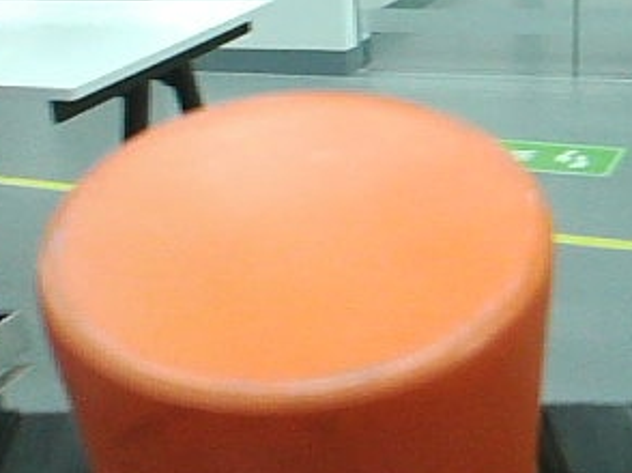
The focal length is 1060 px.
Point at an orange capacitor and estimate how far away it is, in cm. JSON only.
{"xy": [302, 418], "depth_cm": 7.3}
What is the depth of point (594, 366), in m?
2.377
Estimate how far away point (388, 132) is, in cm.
9.5
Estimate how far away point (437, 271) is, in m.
0.080
